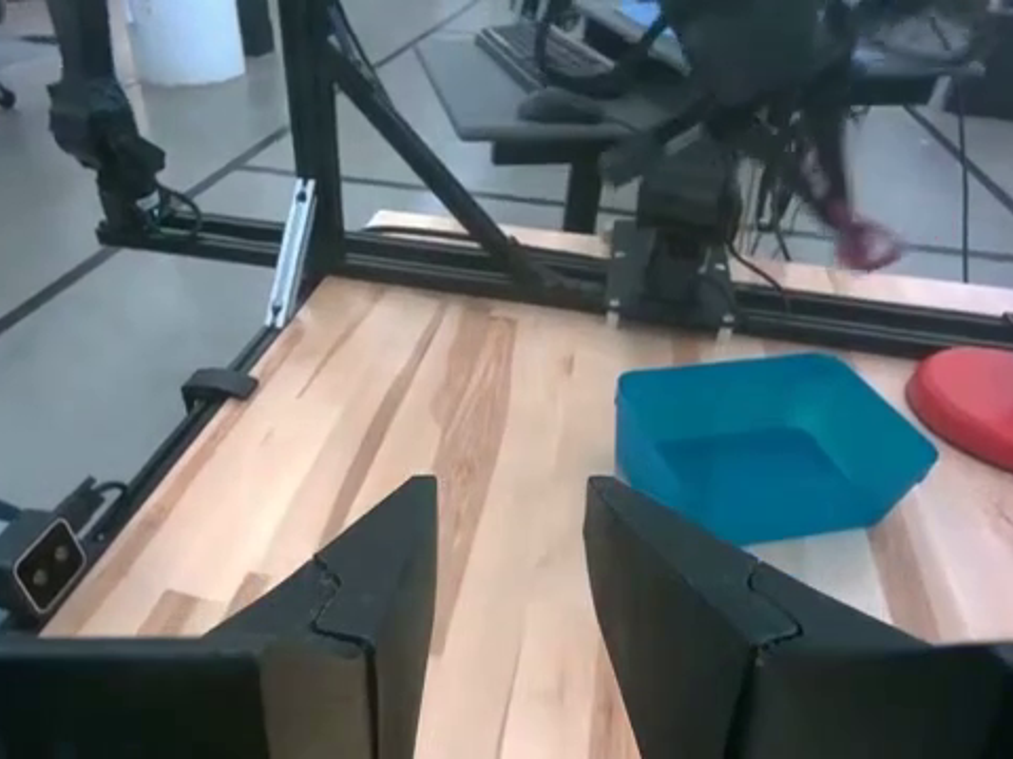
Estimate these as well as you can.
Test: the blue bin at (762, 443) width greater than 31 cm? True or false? false
